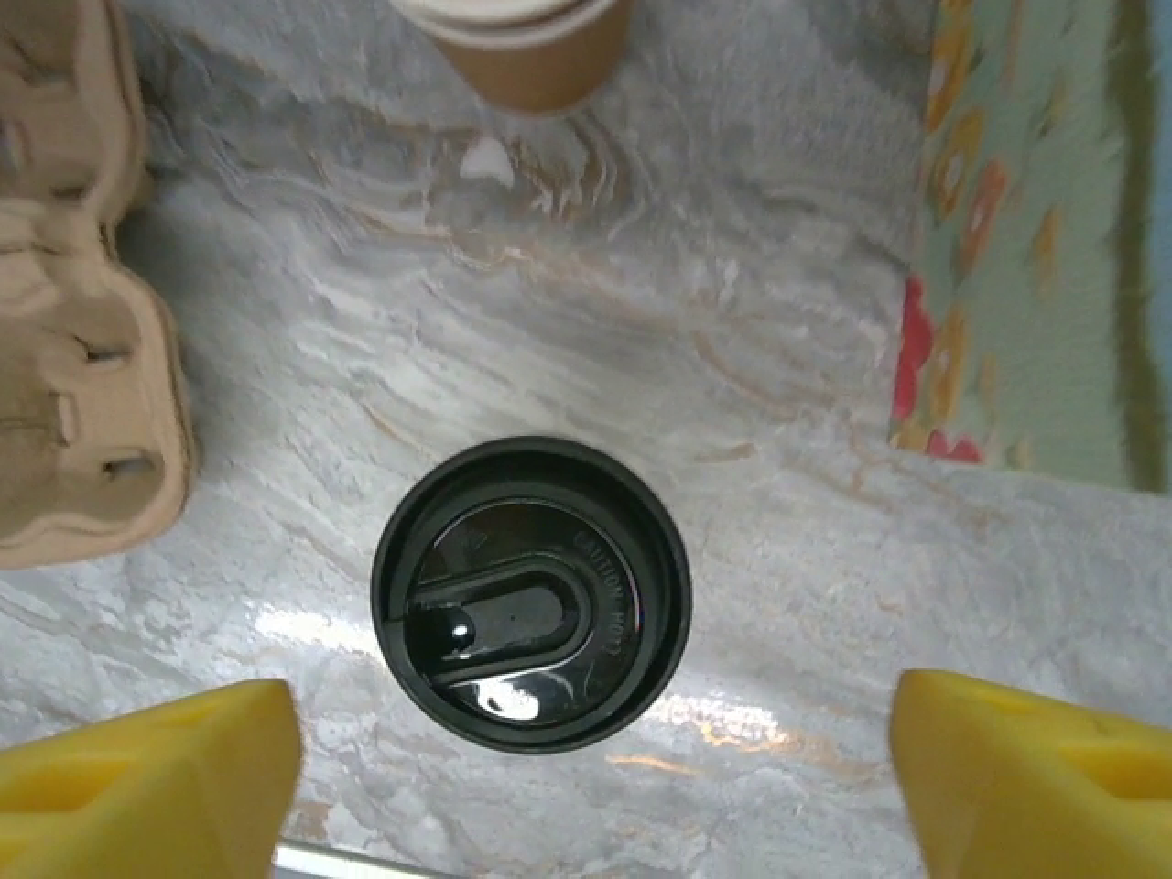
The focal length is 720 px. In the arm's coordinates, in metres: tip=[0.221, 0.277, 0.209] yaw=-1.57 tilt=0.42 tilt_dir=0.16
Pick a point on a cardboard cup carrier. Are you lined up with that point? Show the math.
Cardboard cup carrier: at (96, 425)
Where the gripper would land: (618, 570)
Gap right in the image ≈ -0.213 m
Gap up in the image ≈ 0.041 m
Image right, in the arm's axes = (cos(yaw), sin(yaw)) = (cos(-1.57), sin(-1.57)) = (0.001, -1.000)
Image up, in the arm's axes = (-sin(yaw), cos(yaw)) = (1.000, 0.001)
Move = gap right × image right + gap up × image up = -0.213 × (0.001, -1.000) + 0.041 × (1.000, 0.001) = (0.041, 0.213) m
Goal = tip + move = (0.221, 0.277) + (0.041, 0.213) = (0.262, 0.490) m
Length of the move = √(0.041² + 0.213²) = 0.217 m
Lined up (within 0.02 m)? 0.217 ≥ 0.02, so no
